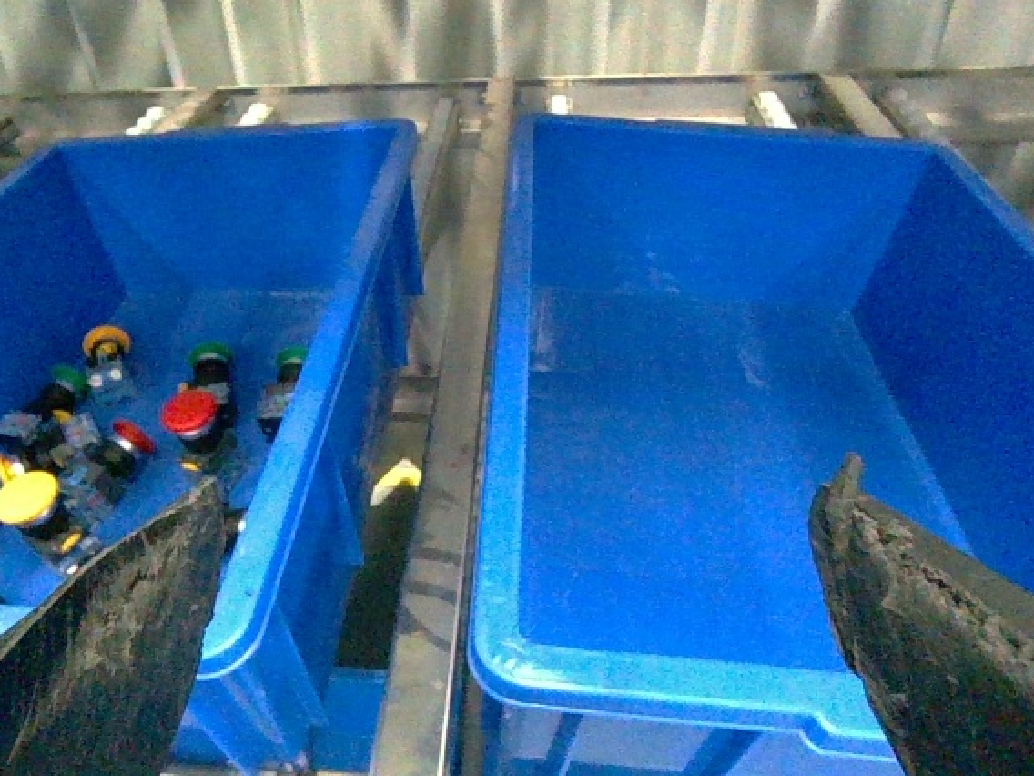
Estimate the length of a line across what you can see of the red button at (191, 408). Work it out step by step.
Actual size ≈ 3.9 cm
Opposite edges: (170, 430), (209, 391)
Apparent size = √((209 - 170)² + (430 - 391)²) = 55 px
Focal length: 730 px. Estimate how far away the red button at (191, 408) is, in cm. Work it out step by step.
Depth = focal length · actual size / apparent size = 730 · 3.9 / 55 = 51.8 cm
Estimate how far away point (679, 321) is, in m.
0.683
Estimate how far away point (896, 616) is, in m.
0.082
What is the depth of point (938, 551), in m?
0.081
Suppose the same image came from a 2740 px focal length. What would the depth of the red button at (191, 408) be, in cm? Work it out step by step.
Depth = focal length · actual size / apparent size = 2740 · 3.9 / 55 = 194.3 cm
